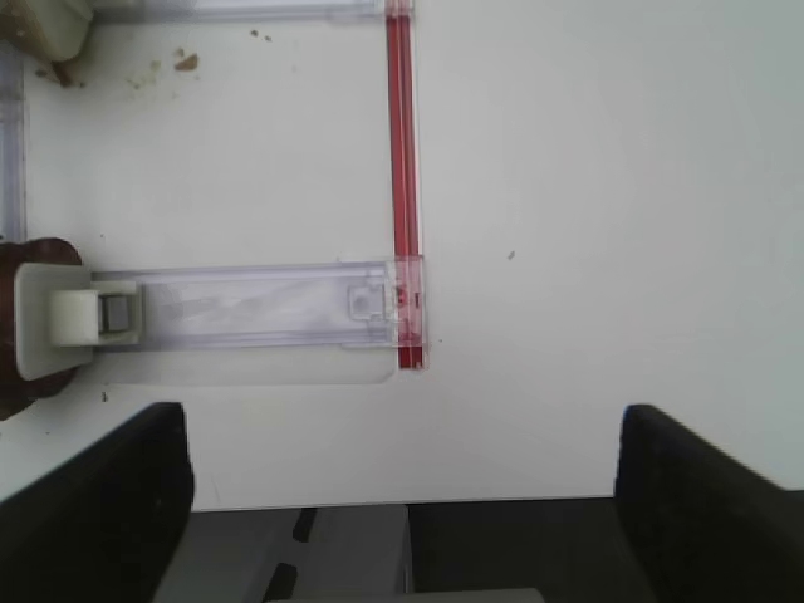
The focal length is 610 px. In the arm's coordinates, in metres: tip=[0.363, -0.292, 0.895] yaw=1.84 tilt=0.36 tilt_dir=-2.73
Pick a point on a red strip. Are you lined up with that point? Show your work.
Red strip: at (400, 57)
Where the gripper would land: (419, 353)
Error right in the picture ≈ -0.010 m
Error up in the picture ≈ 0.125 m
Picture right, in the arm's axes = (cos(yaw), sin(yaw)) = (cos(1.84), sin(1.84)) = (-0.266, 0.964)
Picture up, in the arm's axes = (-sin(yaw), cos(yaw)) = (-0.964, -0.266)
Move = error right × picture right + error up × picture up = -0.010 × (-0.266, 0.964) + 0.125 × (-0.964, -0.266) = (-0.118, -0.043) m
New position = tip + move = (0.363, -0.292) + (-0.118, -0.043) = (0.245, -0.335) m
Distance to move = √((-0.118)² + (-0.043)²) = 0.126 m
Lined up (within 0.02 m)? 0.126 ≥ 0.02, so no
